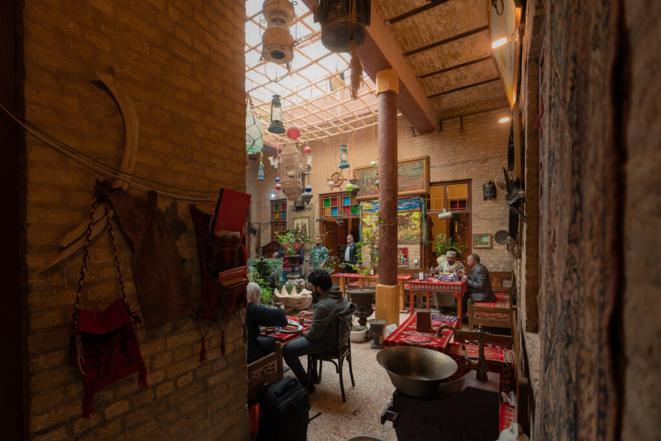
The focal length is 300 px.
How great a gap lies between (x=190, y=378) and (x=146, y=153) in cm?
163

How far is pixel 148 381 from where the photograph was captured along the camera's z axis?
1.94m

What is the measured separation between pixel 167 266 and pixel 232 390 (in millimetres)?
1239

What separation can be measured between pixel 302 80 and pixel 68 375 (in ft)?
24.3

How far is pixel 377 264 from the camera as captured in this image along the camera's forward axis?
29.2ft

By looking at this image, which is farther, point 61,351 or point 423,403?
point 423,403

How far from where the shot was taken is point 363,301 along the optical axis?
5.54m

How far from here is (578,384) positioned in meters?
0.49

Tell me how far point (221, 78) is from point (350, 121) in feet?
24.1

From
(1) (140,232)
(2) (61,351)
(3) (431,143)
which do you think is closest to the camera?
(2) (61,351)

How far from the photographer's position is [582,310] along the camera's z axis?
0.48 meters

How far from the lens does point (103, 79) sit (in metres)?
1.72

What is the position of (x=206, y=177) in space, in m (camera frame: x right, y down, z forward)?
(-0.99, -0.34, 2.36)

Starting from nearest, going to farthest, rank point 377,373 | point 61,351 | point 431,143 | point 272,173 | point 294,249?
1. point 61,351
2. point 377,373
3. point 431,143
4. point 294,249
5. point 272,173

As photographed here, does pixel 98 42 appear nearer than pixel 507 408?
Yes

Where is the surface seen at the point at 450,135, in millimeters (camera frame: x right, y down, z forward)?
(3299, -2348, 8195)

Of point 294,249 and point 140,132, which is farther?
point 294,249

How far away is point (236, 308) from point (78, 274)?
1.12 meters

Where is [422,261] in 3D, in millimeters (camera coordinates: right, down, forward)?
(2580, 1159, 8344)

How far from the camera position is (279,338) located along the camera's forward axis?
11.5 ft

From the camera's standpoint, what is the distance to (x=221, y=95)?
8.16 feet

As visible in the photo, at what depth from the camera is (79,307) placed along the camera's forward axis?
1596mm

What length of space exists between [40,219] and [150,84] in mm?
1064
